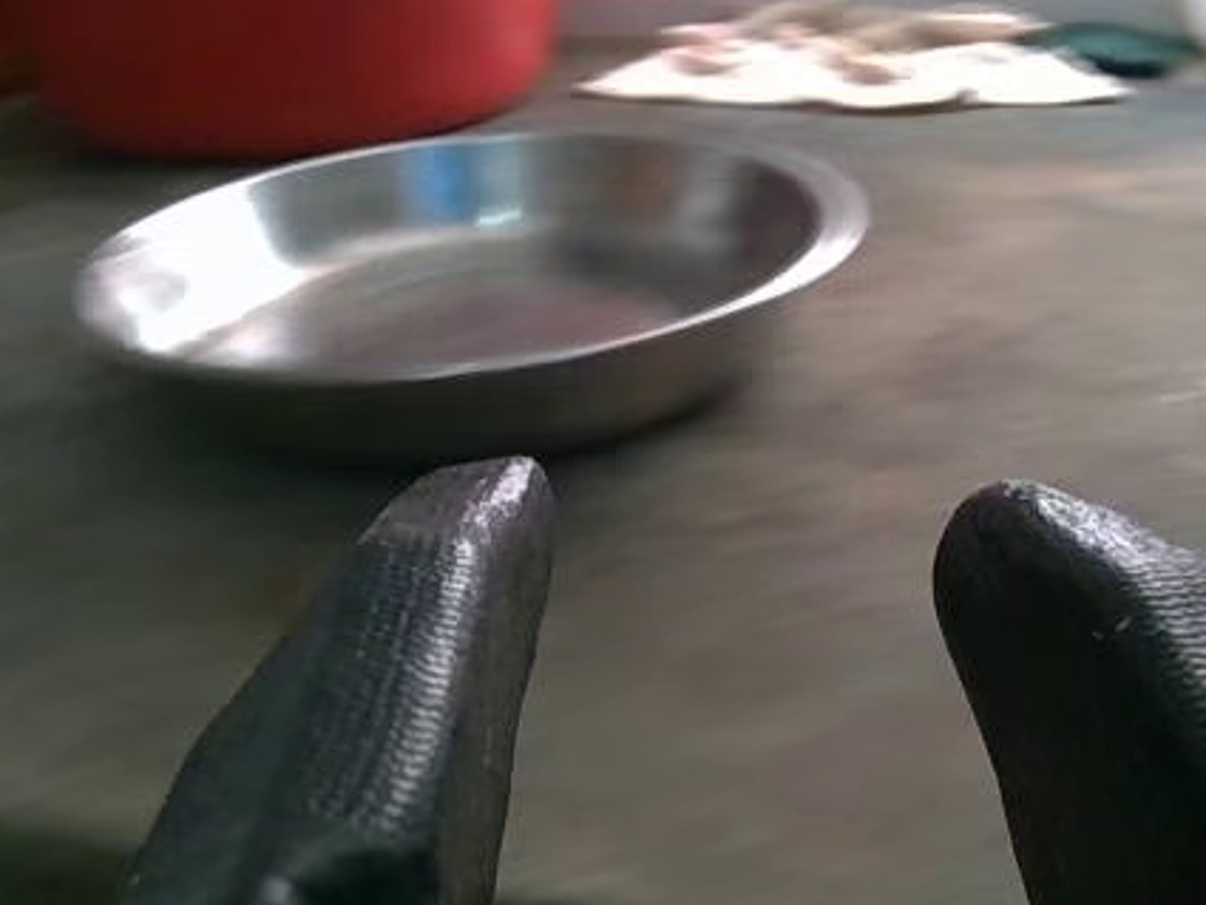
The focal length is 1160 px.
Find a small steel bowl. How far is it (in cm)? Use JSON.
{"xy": [463, 296], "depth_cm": 29.2}
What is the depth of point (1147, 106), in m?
0.473
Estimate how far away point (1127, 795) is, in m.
0.068
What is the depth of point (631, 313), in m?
0.283
